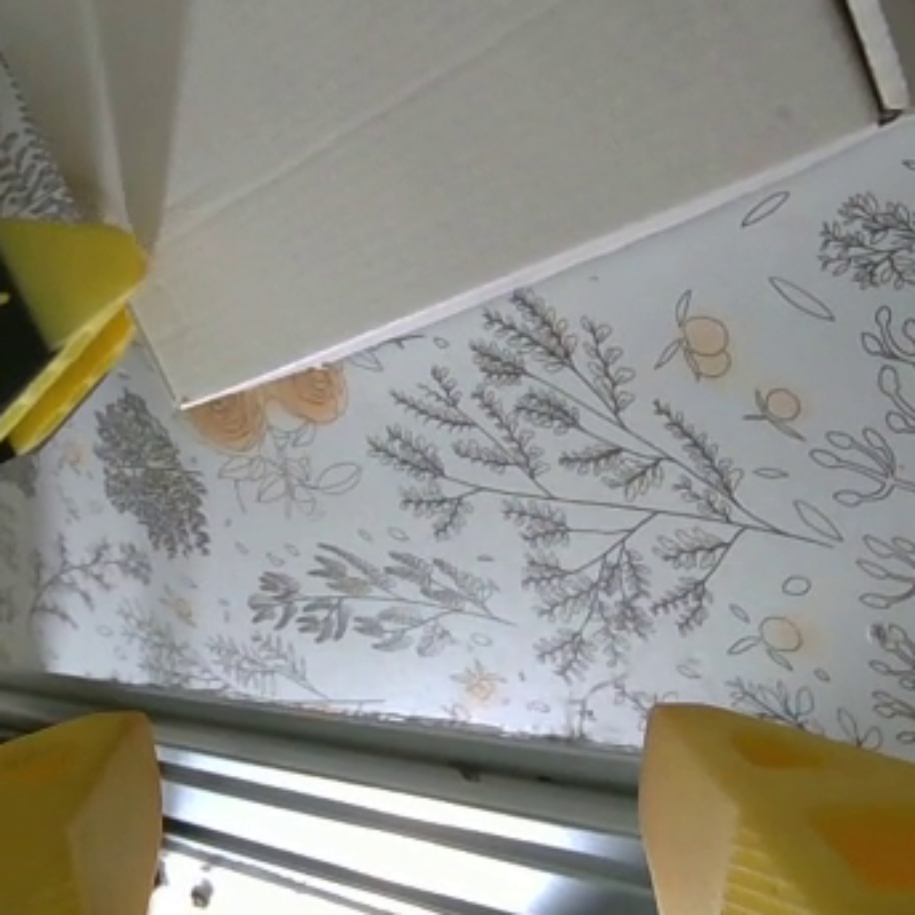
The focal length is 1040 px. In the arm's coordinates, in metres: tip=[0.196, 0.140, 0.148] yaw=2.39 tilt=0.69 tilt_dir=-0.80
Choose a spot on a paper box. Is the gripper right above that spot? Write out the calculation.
Paper box: pixel (400, 14)
Going straight down, the gripper lands at: (868, 318)
Offset right in the image ≈ -0.084 m
Offset up in the image ≈ 0.053 m
Image right, in the arm's axes = (cos(yaw), sin(yaw)) = (cos(2.39), sin(2.39)) = (-0.731, 0.683)
Image up, in the arm's axes = (-sin(yaw), cos(yaw)) = (-0.683, -0.731)
Move = offset right × image right + offset up × image up = -0.084 × (-0.731, 0.683) + 0.053 × (-0.683, -0.731) = (0.025, -0.096) m
Target = tip + move = (0.196, 0.140) + (0.025, -0.096) = (0.221, 0.044) m
Distance to move = √(0.025² + (-0.096)²) = 0.099 m
Lined up (within 0.02 m)? 0.099 ≥ 0.02, so no
